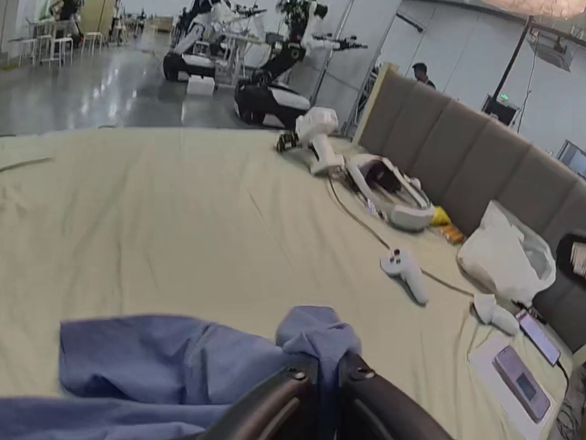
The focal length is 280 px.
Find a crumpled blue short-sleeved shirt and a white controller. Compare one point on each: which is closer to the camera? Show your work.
Crumpled blue short-sleeved shirt: pixel (142, 374), depth ≈ 22.9 cm
White controller: pixel (405, 274), depth ≈ 52.8 cm
Depths: 22.9 < 52.8
Closer to the camera: crumpled blue short-sleeved shirt
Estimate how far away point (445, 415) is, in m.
0.325
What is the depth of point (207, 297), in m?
0.355
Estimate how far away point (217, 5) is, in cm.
251.8
